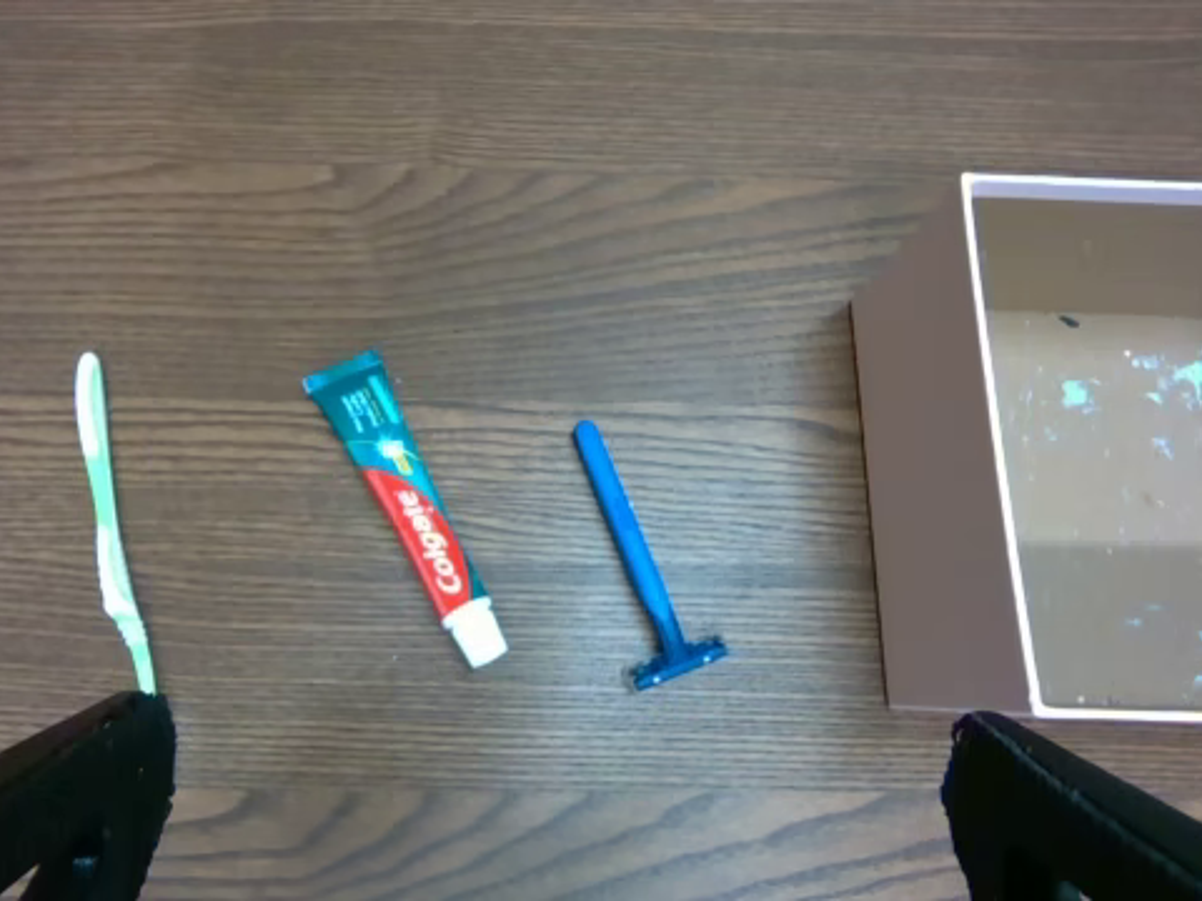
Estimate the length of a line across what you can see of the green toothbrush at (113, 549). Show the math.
Actual size ≈ 13.5 cm
Opposite edges: (80, 358), (133, 664)
Size in the image = sqrt((133 - 80)^2 + (664 - 358)^2) = 311 px
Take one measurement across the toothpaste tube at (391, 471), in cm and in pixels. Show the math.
Actual size ≈ 14.4 cm
Opposite edges: (338, 364), (487, 662)
Size in the image = sqrt((487 - 338)^2 + (662 - 364)^2) = 333 px
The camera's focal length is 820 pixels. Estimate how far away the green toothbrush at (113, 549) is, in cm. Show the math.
Distance = focal length * actual size / size in the image = 820 * 13.5 / 311 = 35.6 cm
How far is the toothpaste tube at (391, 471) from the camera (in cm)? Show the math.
Distance = focal length * actual size / size in the image = 820 * 14.4 / 333 = 35.5 cm
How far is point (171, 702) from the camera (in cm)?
32.2
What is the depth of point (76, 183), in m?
0.385
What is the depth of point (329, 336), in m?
0.368
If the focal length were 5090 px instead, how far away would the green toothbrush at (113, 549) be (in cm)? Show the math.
Distance = focal length * actual size / size in the image = 5090 * 13.5 / 311 = 220.9 cm
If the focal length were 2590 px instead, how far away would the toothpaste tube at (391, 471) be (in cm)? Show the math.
Distance = focal length * actual size / size in the image = 2590 * 14.4 / 333 = 112.0 cm
